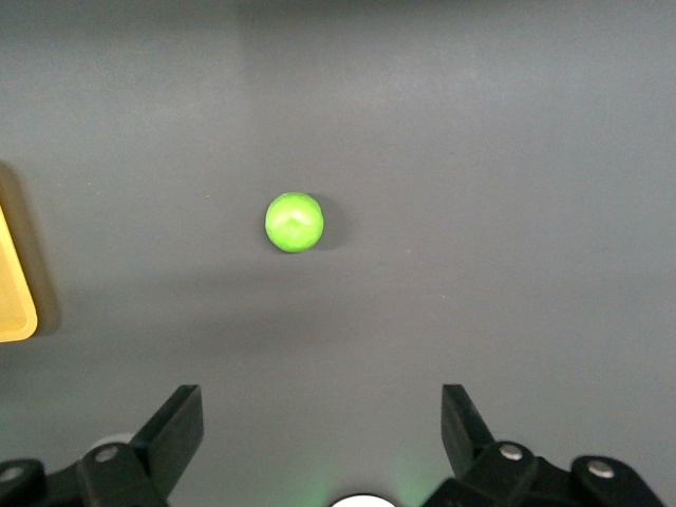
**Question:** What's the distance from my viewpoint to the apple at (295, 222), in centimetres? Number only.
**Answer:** 50.8

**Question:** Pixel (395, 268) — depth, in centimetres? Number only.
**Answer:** 59.4

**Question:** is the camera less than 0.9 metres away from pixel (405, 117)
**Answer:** yes

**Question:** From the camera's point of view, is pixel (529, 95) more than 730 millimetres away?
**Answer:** no

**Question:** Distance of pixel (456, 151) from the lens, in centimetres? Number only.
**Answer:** 55.0

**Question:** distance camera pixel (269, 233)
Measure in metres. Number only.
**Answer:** 0.520

